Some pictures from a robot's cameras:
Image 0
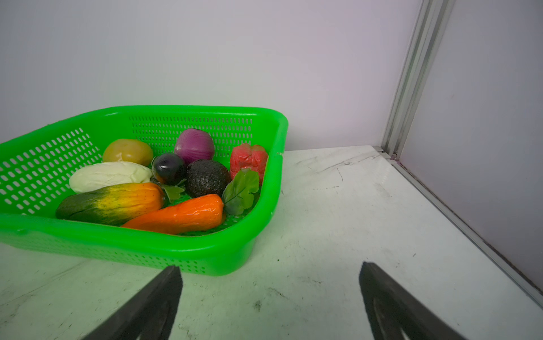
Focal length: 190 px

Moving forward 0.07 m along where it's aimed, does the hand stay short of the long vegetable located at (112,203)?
yes
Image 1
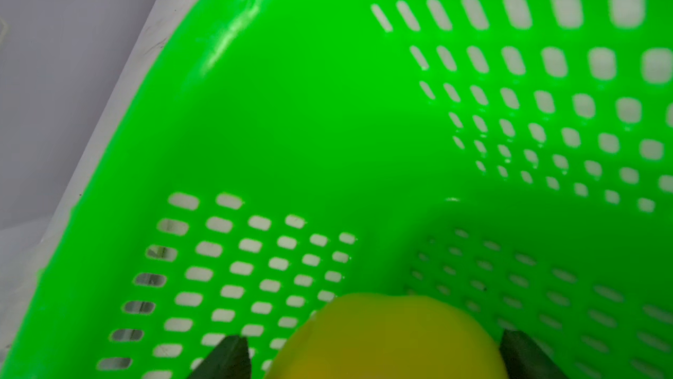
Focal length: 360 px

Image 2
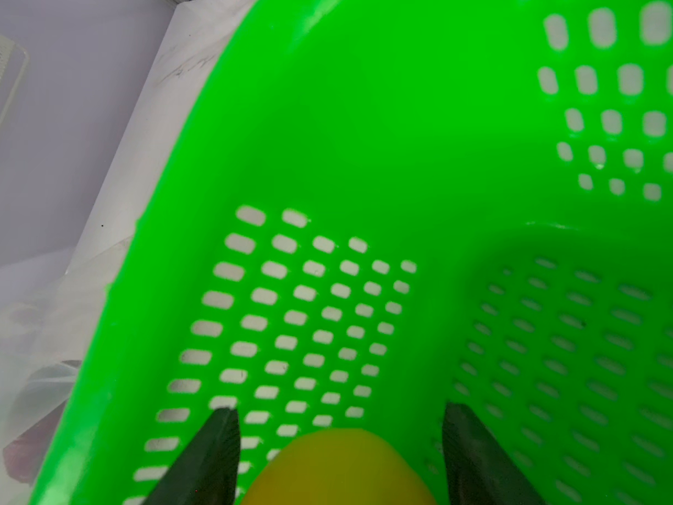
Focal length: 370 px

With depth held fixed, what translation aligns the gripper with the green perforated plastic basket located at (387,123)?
right: 0.014 m, then up: 0.065 m
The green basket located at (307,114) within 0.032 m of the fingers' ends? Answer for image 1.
no
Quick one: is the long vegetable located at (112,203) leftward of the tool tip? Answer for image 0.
yes
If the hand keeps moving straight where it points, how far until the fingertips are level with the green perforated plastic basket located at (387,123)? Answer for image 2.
0.031 m
